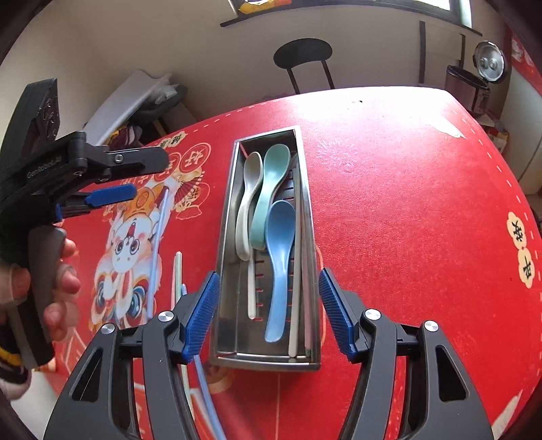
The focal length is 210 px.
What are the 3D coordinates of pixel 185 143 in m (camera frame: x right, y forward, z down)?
(-0.184, 0.420, -0.183)

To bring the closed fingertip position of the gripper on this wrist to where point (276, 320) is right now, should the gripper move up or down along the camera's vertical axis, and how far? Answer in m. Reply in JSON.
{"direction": "down", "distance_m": 0.053}

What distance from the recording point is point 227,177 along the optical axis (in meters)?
0.32

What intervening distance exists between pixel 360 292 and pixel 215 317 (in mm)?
141

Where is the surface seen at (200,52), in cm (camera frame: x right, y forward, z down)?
(-34.8, 77.5, -90.5)

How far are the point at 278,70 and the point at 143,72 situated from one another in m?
0.79

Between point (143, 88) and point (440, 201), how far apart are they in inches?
50.79

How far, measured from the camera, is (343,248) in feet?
0.70

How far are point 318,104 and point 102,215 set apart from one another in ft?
1.86

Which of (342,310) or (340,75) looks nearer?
(342,310)

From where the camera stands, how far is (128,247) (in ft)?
1.04

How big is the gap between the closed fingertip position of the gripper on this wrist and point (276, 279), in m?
0.07

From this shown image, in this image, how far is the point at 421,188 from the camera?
21.2cm

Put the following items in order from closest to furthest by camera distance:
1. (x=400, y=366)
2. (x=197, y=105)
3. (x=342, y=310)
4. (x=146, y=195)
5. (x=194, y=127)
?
(x=342, y=310)
(x=400, y=366)
(x=146, y=195)
(x=194, y=127)
(x=197, y=105)

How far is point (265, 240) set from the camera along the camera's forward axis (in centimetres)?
22.3

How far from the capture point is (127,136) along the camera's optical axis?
2.323 feet

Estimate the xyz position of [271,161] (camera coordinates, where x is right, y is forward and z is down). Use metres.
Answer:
(0.005, 0.273, -0.086)

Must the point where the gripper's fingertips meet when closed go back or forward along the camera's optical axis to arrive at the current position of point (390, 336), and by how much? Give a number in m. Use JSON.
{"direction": "back", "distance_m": 0.070}

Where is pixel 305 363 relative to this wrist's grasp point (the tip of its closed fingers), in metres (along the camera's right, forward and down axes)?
(0.028, 0.007, 0.071)

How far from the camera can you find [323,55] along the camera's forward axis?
0.61m

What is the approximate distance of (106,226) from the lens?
0.38 meters

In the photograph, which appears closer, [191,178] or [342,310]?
[342,310]

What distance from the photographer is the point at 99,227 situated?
1.286 feet

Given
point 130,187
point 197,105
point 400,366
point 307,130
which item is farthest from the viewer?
point 197,105

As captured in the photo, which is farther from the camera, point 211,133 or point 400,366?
point 211,133
